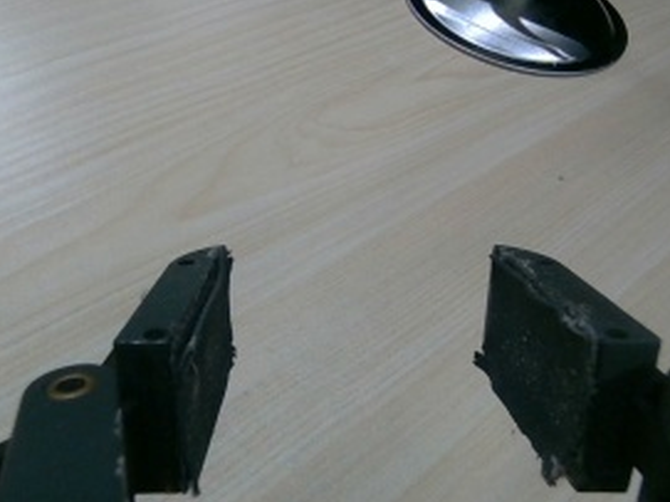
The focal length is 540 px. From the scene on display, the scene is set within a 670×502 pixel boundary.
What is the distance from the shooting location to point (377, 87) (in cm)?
29.1

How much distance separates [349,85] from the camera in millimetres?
289

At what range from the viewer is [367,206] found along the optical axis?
0.785ft

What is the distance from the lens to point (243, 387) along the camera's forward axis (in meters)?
0.183

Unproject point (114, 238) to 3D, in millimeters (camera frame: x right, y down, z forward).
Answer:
(-87, -5, 209)

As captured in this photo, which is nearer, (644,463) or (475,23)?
(644,463)

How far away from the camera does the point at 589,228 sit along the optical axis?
0.827ft

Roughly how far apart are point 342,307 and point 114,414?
0.485 ft

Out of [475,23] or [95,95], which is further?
[475,23]

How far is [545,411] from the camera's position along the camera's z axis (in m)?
0.083

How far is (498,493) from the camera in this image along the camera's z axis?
175mm

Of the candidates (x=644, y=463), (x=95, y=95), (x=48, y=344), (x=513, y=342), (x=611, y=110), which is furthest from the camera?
(x=611, y=110)

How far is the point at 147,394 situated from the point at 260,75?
24.1 centimetres

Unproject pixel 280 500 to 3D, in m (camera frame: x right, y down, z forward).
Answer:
(-0.017, 0.076, 0.163)

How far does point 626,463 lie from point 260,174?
193 millimetres

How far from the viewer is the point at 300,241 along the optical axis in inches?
8.77

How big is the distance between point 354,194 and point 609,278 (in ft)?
0.382

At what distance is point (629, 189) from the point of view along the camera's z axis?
272 mm

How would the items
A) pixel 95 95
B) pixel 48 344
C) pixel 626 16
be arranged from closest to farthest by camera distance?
pixel 48 344 → pixel 95 95 → pixel 626 16

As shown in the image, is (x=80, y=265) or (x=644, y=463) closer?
(x=644, y=463)

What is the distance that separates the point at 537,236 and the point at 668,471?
189 mm

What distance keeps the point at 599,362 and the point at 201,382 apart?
0.183ft

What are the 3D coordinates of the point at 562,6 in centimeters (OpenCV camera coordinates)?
(14.6, -15.8, 34.7)
